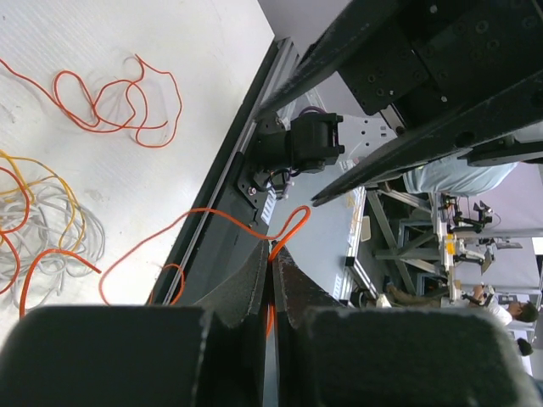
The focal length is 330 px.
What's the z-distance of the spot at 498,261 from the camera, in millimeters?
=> around 3507 millimeters
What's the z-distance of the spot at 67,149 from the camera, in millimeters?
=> around 311 millimeters
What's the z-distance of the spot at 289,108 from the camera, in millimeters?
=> around 691 millimeters
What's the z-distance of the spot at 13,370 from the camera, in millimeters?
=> around 31 millimeters
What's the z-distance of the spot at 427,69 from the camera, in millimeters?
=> around 177 millimeters
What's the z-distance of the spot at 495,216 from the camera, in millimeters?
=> around 3236 millimeters
